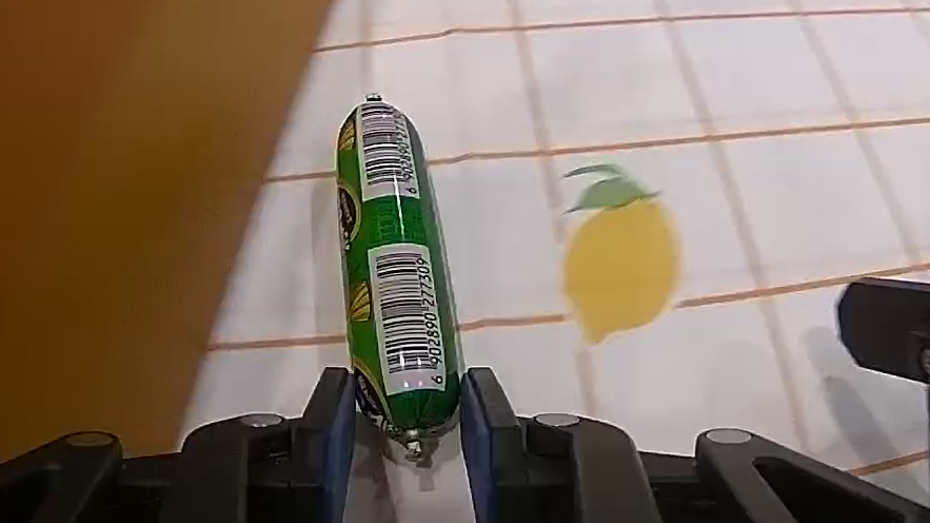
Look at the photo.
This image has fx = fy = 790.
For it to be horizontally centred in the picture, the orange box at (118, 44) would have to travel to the right.
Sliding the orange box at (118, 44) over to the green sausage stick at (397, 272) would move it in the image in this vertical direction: down.
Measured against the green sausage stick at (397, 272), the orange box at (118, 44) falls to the left in the image.
